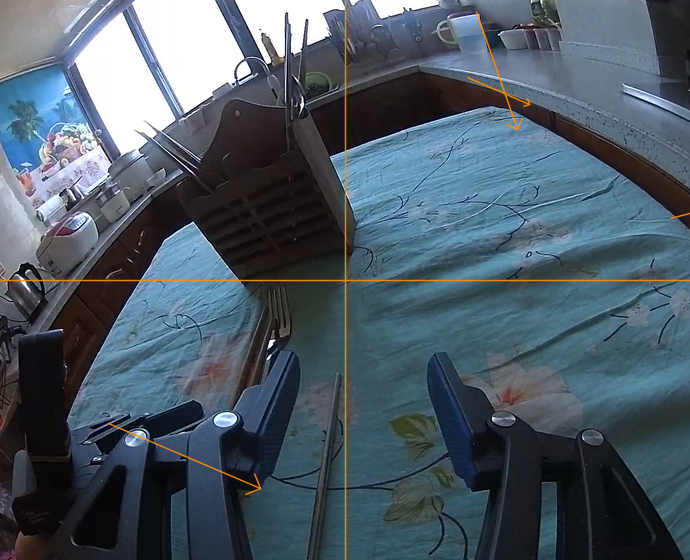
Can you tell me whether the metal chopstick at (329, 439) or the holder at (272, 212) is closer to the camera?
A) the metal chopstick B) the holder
A
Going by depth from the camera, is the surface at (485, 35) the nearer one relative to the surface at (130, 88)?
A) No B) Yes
B
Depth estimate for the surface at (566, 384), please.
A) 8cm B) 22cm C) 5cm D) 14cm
D
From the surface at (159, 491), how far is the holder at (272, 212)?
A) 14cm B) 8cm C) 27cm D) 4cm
C
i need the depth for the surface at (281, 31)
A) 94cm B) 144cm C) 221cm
B
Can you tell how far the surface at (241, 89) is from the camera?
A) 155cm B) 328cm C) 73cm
A
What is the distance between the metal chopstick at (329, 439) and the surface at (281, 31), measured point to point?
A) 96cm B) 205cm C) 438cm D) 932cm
B
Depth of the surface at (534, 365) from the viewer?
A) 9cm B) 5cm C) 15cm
C
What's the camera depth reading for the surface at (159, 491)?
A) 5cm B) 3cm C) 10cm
A
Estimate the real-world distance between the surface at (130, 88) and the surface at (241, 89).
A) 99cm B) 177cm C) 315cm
A
